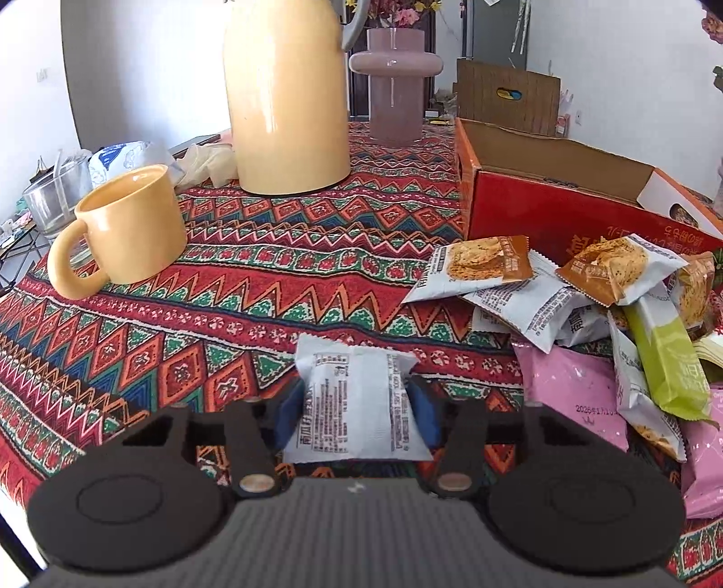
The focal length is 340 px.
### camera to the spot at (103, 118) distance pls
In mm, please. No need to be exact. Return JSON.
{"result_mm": 2365}

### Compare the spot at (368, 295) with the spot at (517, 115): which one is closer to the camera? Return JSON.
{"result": "spot at (368, 295)"}

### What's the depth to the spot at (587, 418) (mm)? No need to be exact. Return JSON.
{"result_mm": 122}

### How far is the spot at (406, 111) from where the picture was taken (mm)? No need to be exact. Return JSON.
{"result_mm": 466}

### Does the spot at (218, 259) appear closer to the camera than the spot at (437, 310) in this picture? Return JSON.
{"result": false}

